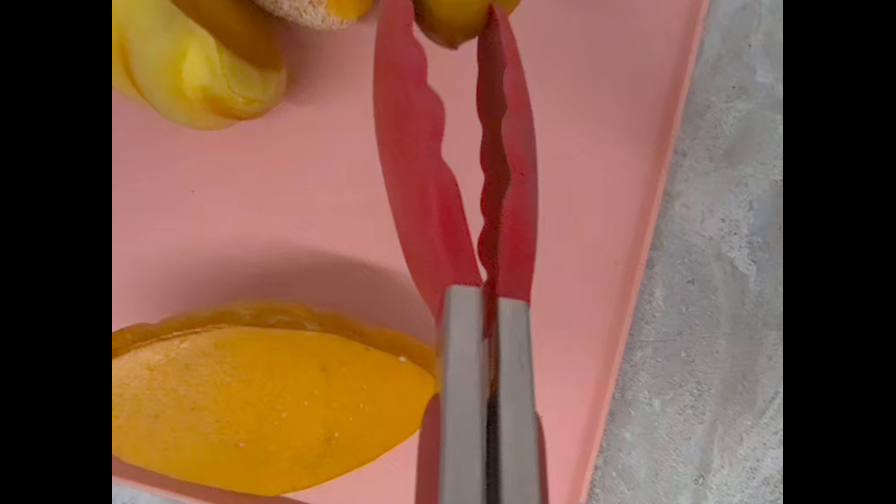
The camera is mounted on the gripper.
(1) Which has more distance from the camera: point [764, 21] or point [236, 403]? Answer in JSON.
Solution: {"estimate": "point [764, 21]"}
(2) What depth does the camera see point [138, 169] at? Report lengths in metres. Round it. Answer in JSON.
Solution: {"estimate_m": 0.28}
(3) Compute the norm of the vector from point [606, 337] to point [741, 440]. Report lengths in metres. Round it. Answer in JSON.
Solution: {"estimate_m": 0.08}
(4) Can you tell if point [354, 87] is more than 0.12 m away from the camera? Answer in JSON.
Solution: {"estimate": true}
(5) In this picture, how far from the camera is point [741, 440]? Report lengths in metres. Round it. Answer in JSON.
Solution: {"estimate_m": 0.26}
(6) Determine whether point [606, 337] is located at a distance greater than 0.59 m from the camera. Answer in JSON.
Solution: {"estimate": false}
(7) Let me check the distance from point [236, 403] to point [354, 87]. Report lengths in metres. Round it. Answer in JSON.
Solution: {"estimate_m": 0.14}
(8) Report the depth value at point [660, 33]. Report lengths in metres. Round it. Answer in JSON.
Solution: {"estimate_m": 0.29}
